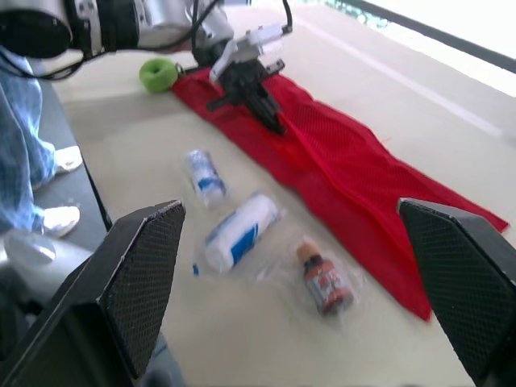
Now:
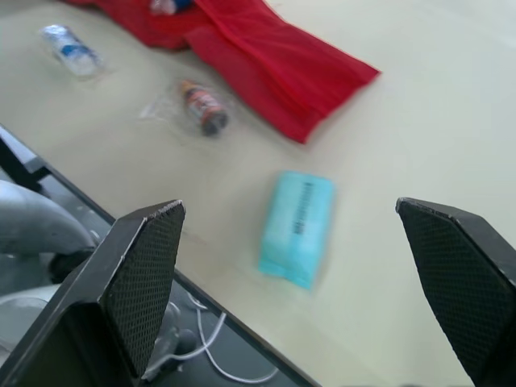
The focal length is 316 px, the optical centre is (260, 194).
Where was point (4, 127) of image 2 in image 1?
hidden
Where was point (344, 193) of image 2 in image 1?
out of view
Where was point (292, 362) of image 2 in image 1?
out of view
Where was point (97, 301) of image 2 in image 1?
on the gripper
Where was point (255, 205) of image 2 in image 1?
out of view
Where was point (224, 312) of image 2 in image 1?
out of view
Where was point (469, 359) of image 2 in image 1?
on the gripper
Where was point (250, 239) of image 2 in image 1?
out of view
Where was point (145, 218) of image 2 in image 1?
on the gripper
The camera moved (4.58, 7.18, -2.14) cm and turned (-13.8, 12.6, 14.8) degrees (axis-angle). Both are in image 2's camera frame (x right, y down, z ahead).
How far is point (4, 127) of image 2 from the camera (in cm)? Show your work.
In image 1: hidden, so can't triangulate
Estimated depth: about 27.2 cm
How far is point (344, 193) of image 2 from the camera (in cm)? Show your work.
In image 1: out of view, so can't triangulate
Estimated depth: about 27.1 cm
